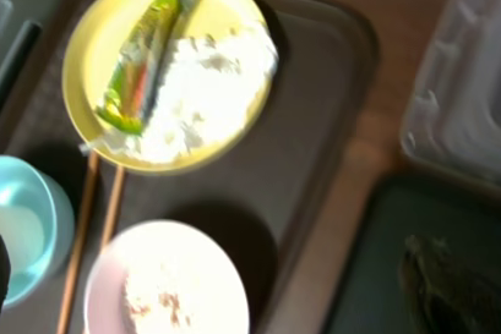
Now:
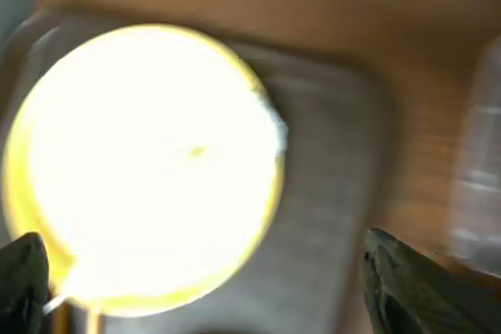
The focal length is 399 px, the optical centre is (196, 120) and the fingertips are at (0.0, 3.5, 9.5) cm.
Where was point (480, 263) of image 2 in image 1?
[419, 159]
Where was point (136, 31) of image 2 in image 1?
out of view
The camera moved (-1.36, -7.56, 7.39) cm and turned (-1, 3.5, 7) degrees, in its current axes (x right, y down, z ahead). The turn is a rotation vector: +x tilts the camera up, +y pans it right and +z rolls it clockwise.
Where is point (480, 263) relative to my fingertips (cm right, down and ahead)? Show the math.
Same point in image 1: (419, 159)
Lens distortion: small
Without the rotation = (419, 159) rotated by (1, -3.5, -7) degrees = (390, 126)
Parallax in y = 126 - 263 = -137 px
Pixels from centre = 126 - 120 = 6 px
Depth = (focal length × move down - pixels from centre × move ahead) / parallax = (399 × (-7.56) - 6 × 7.39) / (-137) = (-3016.44 - 44.34) / (-137) = -3060.78 / (-137) = 22.3 cm
Right of the camera ≈ 16.1 cm
Down from the camera ≈ 8.1 cm
Offset = (right, down, depth) - fingertips = (16.1, 8.1, 22.3) - (0.0, 3.5, 9.5) = (16.1, 4.6, 12.8) cm
Between the fingers? no
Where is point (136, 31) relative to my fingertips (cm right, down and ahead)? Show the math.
Same point in image 1: out of view, so can't triangulate
Depth by eye ≈ 27.8 cm
Right of the camera = (x - centre x) × depth / focal length = (136 - 196) × 27.8 / 399 = -4.2 cm
Down from the camera = (y - centre y) × depth / focal length = (31 - 120) × 27.8 / 399 = -6.2 cm
Offset = (right, down, depth) - fingertips = (-4.2, -6.2, 27.8) - (0.0, 3.5, 9.5) = (-4.2, -9.7, 18.3) cm
Between the fingers? no
